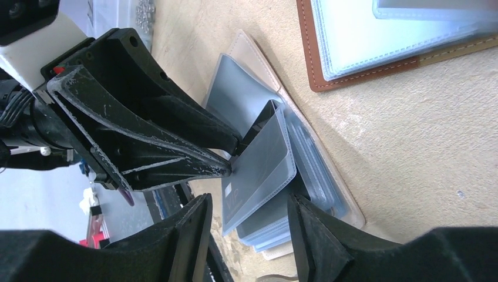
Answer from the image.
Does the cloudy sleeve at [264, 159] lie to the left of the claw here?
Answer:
No
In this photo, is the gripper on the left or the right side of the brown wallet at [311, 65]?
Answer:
Left
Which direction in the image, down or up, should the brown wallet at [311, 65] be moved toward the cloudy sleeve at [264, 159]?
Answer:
Down
